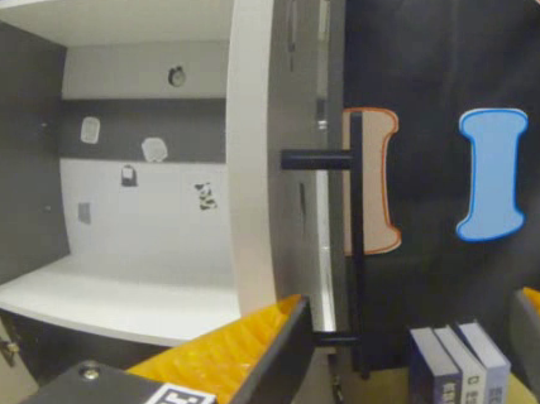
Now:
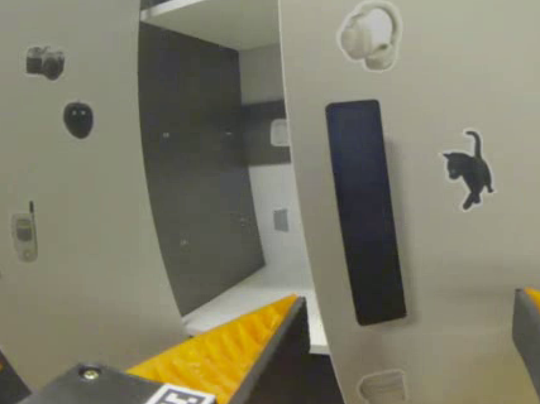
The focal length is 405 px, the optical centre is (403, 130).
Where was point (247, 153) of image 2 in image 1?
[59, 145]
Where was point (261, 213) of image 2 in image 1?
[67, 204]
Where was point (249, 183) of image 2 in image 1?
[59, 174]
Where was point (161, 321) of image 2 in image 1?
out of view
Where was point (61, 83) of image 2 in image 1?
out of view
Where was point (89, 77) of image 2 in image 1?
out of view
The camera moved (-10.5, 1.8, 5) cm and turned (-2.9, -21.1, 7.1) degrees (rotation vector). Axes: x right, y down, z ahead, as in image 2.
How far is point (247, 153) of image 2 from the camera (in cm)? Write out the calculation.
Same point in image 1: (59, 145)
Lens distortion: too large to triangulate
Estimated depth ≈ 64.5 cm
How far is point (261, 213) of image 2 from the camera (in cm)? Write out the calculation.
Same point in image 1: (67, 204)
Lens distortion: too large to triangulate
Estimated depth ≈ 64.4 cm
